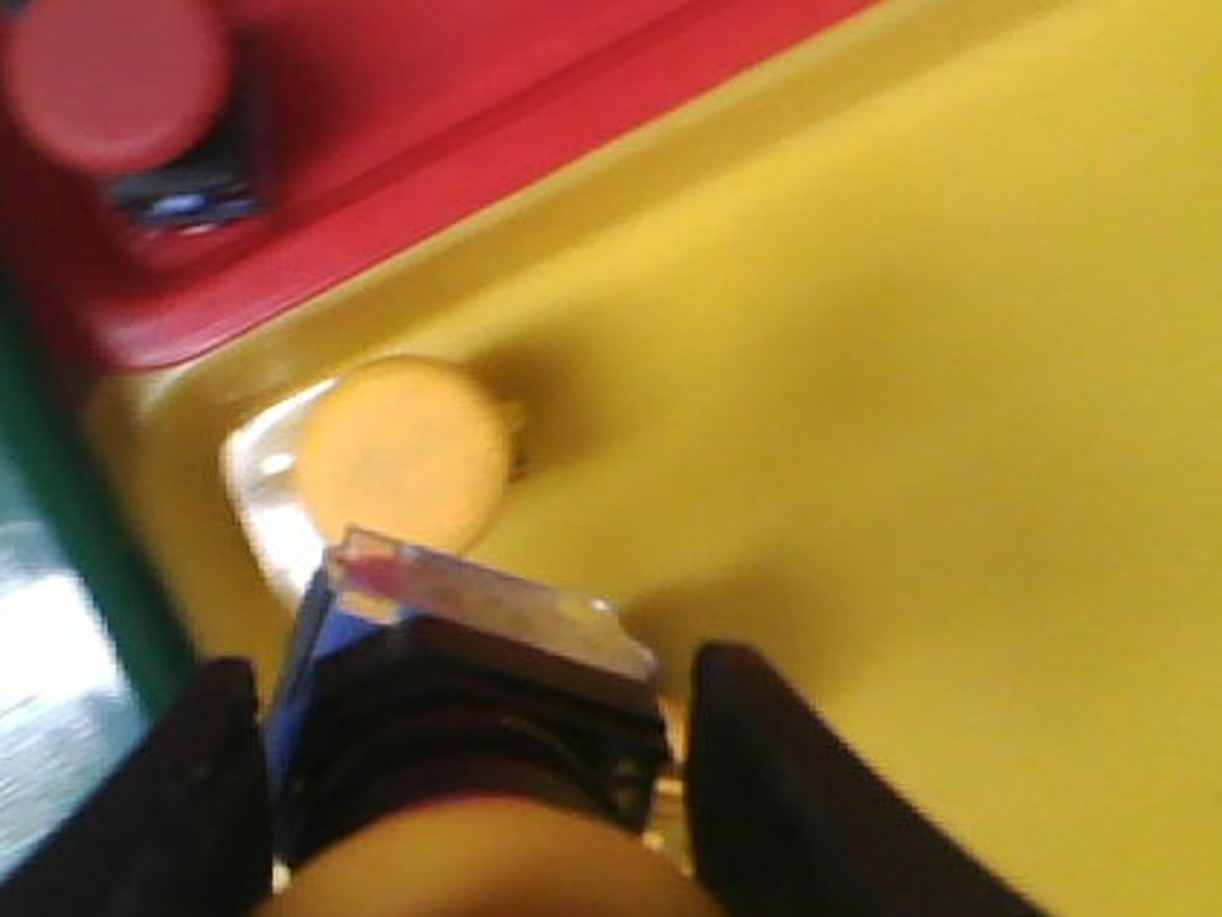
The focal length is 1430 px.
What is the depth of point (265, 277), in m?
0.295
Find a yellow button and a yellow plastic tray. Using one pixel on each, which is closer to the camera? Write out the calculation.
Yellow button: pixel (404, 445), depth ~ 24.7 cm
Yellow plastic tray: pixel (953, 367), depth ~ 32.0 cm
Compare the depths: 24.7 < 32.0
Answer: yellow button
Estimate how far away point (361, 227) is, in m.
0.295
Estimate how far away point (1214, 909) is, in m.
0.312
